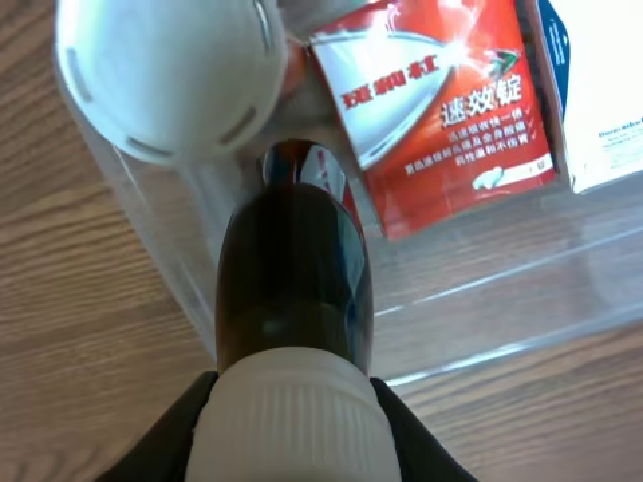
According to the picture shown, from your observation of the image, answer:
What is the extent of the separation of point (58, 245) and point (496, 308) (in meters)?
0.240

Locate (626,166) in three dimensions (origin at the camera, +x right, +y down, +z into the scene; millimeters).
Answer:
(111, -27, 166)

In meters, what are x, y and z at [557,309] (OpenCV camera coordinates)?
(0.127, 0.037, 0.242)

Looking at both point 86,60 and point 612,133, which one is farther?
point 612,133

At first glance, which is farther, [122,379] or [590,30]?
[122,379]

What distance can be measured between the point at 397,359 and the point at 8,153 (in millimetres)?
235

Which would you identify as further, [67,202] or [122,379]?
[122,379]

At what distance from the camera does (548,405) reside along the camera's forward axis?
0.268m

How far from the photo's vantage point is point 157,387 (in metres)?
0.263

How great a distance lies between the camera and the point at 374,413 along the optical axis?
0.070 meters

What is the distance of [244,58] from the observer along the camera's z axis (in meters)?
0.062

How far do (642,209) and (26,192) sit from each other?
30.8 centimetres

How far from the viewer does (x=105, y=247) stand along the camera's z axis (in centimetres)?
22.6

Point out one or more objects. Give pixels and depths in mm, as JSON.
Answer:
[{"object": "dark brown bottle", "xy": [294, 288], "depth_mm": 85}]

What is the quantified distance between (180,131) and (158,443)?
47 mm

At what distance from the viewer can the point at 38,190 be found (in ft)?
0.701

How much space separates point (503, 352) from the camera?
0.831ft

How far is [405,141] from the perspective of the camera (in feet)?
0.558
